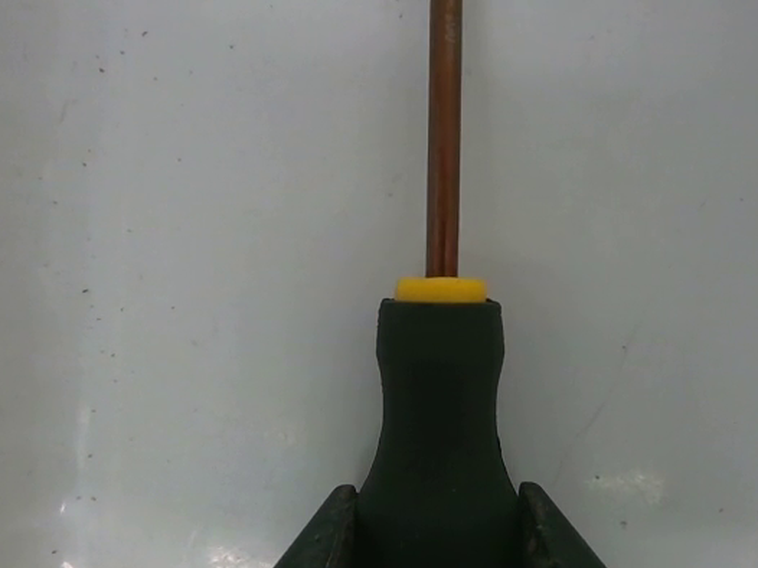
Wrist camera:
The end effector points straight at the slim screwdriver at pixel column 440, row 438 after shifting 0.0 cm right and 2.2 cm up.
